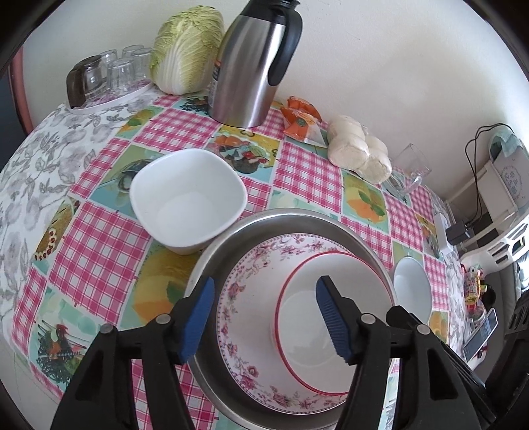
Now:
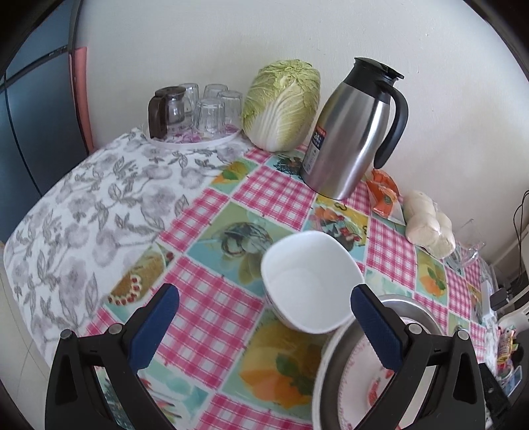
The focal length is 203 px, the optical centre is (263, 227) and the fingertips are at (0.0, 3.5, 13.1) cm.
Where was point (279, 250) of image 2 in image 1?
[150, 173]
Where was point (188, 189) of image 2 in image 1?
[97, 143]
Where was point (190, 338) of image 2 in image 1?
[91, 276]
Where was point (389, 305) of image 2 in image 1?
[286, 220]
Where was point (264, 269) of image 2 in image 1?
[133, 193]
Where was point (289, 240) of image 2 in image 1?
[162, 161]
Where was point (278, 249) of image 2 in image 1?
[149, 172]
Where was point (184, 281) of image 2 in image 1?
[87, 223]
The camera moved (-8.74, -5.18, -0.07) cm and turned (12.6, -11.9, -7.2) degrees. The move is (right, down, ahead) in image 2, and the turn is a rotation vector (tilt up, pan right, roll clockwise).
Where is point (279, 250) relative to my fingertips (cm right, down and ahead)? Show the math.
Match in image 1: (150, 173)
Lens distortion: too large to triangulate
Depth: about 21.9 cm
Right of the camera = (x - centre x) * depth / focal length = (279 - 263) * 21.9 / 203 = 1.7 cm
Down from the camera = (y - centre y) * depth / focal length = (250 - 227) * 21.9 / 203 = 2.5 cm
From the fingertips = (right, down, depth) - fingertips = (1.7, 2.5, 21.9) - (0.0, 3.5, 13.1) = (1.7, -1.0, 8.8) cm
Between the fingers? no
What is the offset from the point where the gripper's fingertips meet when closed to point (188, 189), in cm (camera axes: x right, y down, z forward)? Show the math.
Match in image 1: (97, 143)
Lens distortion: too large to triangulate
Depth: about 32.7 cm
Right of the camera: about -12.9 cm
Down from the camera: about -6.6 cm
From the fingertips = (right, down, depth) - fingertips = (-12.9, -6.6, 32.7) - (0.0, 3.5, 13.1) = (-12.9, -10.1, 19.6) cm
Between the fingers? no
